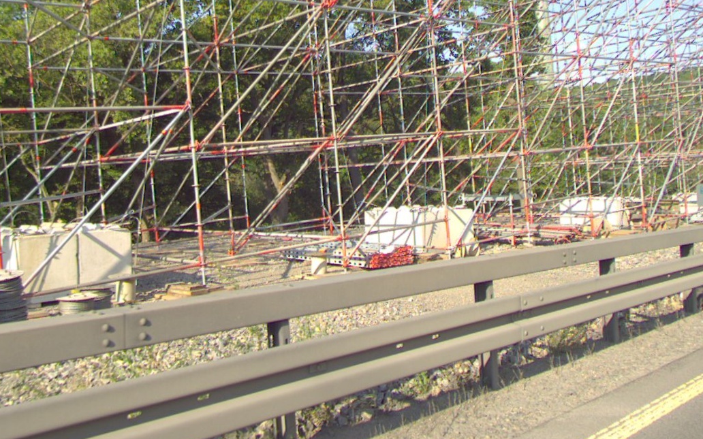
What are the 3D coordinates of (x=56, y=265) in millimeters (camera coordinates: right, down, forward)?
(-3761, 586, 8295)

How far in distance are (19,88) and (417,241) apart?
20.9 metres

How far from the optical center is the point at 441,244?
1375 cm

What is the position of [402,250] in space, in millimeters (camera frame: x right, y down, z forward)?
(849, 507, 11859)

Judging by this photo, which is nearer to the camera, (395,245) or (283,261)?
(283,261)

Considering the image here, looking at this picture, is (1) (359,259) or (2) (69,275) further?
(1) (359,259)

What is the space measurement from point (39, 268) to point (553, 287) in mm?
6594

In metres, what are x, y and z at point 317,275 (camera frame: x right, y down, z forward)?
(-0.52, 0.82, 10.33)

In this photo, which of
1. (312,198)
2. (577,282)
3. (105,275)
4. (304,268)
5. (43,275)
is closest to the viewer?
(43,275)

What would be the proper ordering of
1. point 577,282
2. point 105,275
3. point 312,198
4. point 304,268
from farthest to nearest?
point 312,198 → point 304,268 → point 577,282 → point 105,275

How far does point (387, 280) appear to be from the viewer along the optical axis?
32.6 ft

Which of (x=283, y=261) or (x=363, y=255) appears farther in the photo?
(x=283, y=261)

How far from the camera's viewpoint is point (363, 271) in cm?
1072

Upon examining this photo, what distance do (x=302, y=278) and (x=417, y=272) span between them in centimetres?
193

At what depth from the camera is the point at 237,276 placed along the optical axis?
10.6 metres

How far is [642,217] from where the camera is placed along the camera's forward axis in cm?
1946

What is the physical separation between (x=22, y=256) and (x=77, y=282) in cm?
81

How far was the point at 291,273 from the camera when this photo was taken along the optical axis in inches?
429

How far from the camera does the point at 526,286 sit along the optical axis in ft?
30.7

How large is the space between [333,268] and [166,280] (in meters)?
2.77

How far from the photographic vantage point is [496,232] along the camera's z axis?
15.8m

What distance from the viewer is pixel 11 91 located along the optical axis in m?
24.6

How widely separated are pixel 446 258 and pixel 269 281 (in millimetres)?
3585
